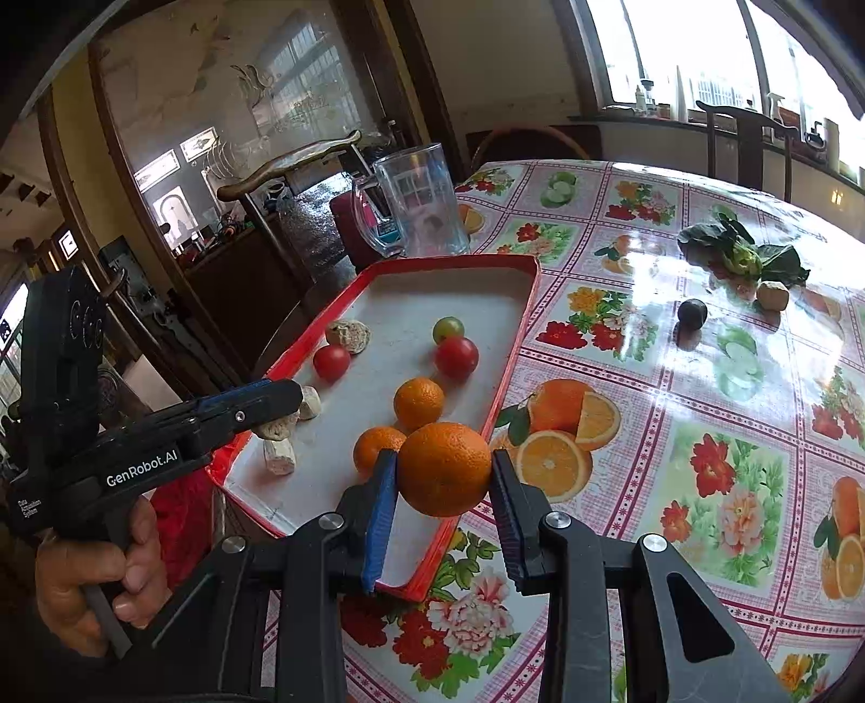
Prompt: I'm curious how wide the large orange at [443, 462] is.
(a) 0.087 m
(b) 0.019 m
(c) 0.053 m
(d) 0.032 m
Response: d

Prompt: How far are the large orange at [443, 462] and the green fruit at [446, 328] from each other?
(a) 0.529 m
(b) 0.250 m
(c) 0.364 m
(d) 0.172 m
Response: d

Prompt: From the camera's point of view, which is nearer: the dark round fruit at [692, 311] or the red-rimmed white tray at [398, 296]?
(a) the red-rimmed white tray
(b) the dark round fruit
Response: b

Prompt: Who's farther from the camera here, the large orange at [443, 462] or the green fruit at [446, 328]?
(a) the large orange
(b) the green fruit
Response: b

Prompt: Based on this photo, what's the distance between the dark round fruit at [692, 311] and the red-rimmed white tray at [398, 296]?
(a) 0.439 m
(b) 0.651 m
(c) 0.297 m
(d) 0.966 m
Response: c

